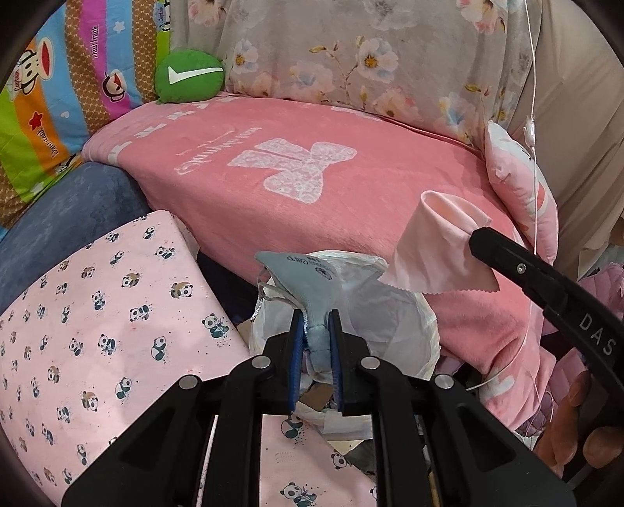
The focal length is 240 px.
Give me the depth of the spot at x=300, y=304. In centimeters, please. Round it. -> 13 cm
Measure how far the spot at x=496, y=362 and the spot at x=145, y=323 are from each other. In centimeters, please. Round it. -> 60 cm
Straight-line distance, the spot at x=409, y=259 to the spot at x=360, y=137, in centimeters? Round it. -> 59 cm
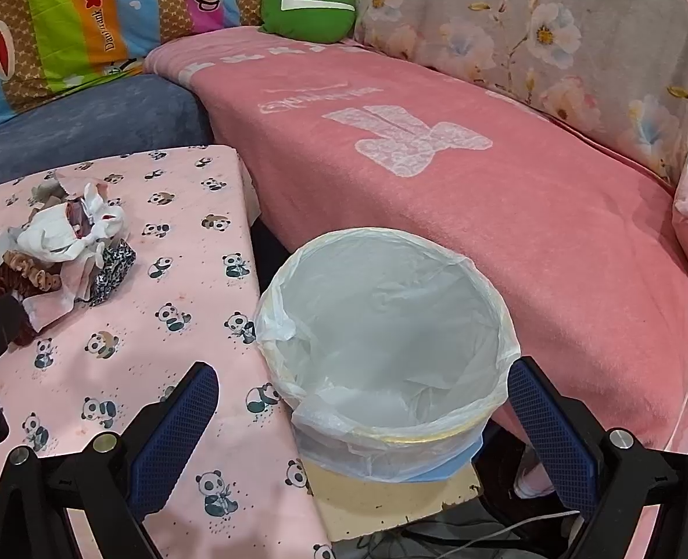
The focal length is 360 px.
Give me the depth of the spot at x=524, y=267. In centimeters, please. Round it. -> 37 cm
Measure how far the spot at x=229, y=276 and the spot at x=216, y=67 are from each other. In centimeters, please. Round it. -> 66 cm
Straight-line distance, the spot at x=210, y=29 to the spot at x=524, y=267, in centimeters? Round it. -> 121 cm
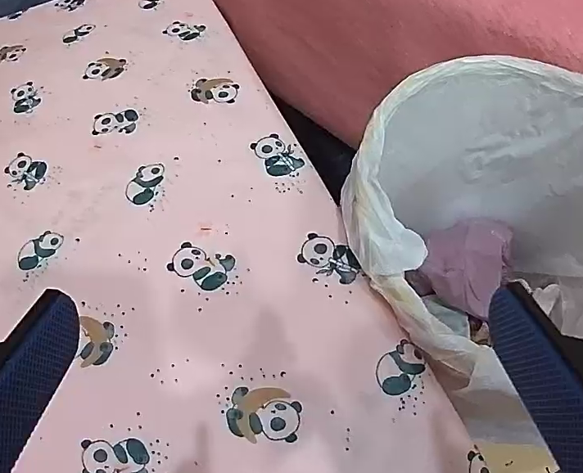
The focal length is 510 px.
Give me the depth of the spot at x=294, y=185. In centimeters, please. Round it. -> 30 cm
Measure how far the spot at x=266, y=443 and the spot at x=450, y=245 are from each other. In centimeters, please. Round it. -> 26 cm
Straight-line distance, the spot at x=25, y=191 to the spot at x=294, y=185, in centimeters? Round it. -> 18 cm
